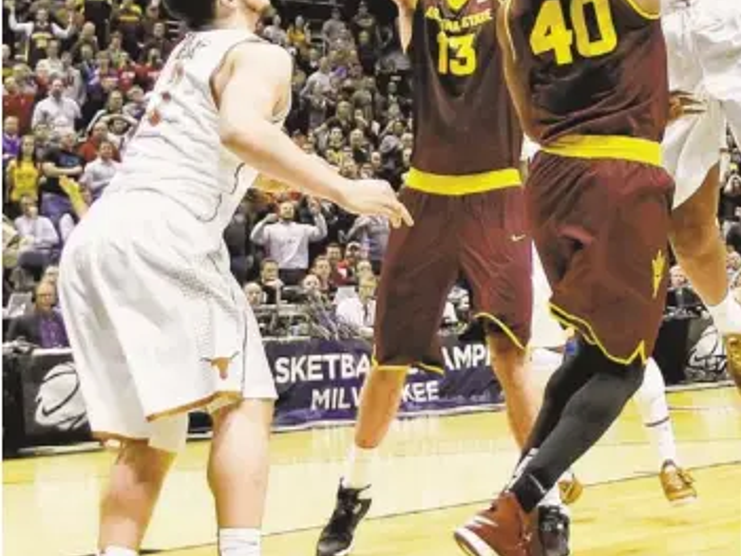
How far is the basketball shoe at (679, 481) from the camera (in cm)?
621.5
